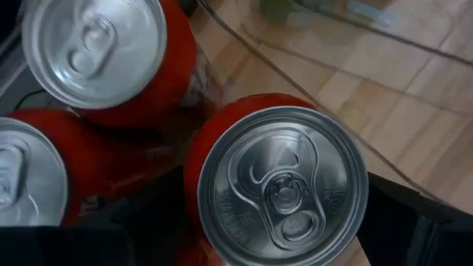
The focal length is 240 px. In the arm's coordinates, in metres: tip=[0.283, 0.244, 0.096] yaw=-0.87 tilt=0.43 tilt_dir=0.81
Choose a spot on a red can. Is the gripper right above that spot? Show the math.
Red can: at (277, 177)
Going straight down, the gripper lands at: (260, 177)
Offset right in the picture ≈ 0.004 m
Offset up in the picture ≈ 0.003 m
Picture right, in the arm's axes = (cos(yaw), sin(yaw)) = (cos(-0.87), sin(-0.87)) = (0.645, -0.764)
Picture up, in the arm's axes = (-sin(yaw), cos(yaw)) = (0.764, 0.645)
Move = offset right × picture right + offset up × picture up = 0.004 × (0.645, -0.764) + 0.003 × (0.764, 0.645) = (0.005, -0.001) m
New position = tip + move = (0.283, 0.244) + (0.005, -0.001) = (0.288, 0.243) m
Length of the move = √(0.005² + (-0.001)²) = 0.005 m
Lined up (within 0.02 m)? 0.005 < 0.02, so yes
